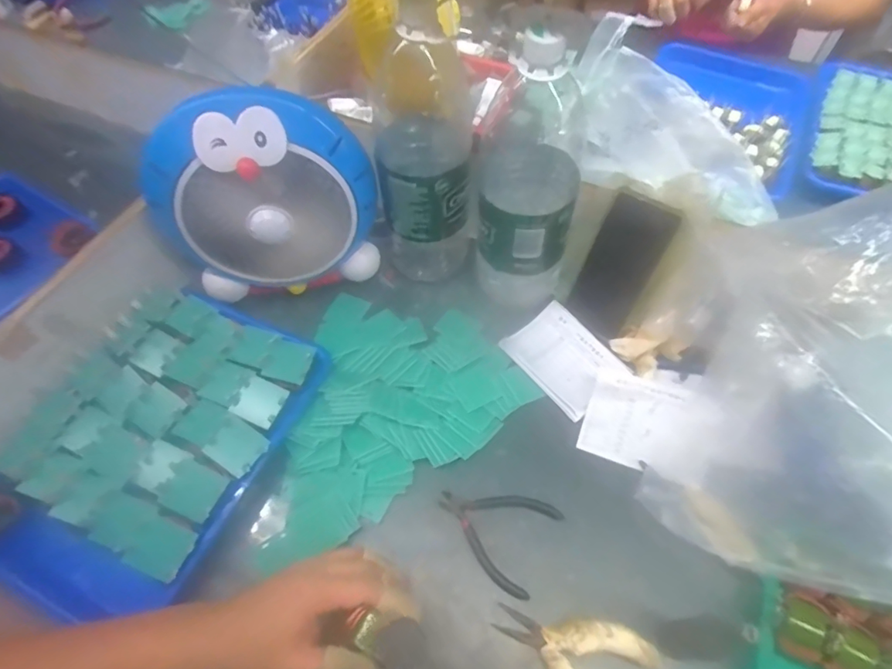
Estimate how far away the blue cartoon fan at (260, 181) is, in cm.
56.1
